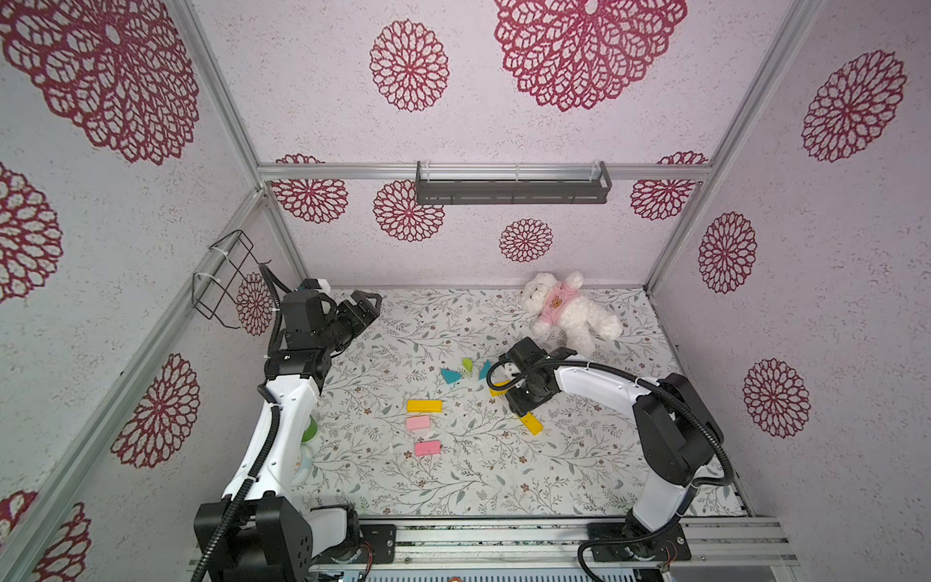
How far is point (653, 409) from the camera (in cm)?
48.4
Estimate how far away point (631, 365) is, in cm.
104.2
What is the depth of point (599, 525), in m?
0.78
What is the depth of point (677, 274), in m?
1.16
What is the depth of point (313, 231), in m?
1.10
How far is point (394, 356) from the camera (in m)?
1.07
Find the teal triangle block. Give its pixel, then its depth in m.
(451, 377), 1.022 m
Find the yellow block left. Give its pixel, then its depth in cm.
(415, 406), 95.5 cm
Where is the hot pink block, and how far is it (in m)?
(434, 448), 0.880 m
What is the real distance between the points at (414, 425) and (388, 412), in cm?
8.3
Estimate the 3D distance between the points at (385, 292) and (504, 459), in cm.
66.9
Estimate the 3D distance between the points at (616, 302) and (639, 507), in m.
0.71
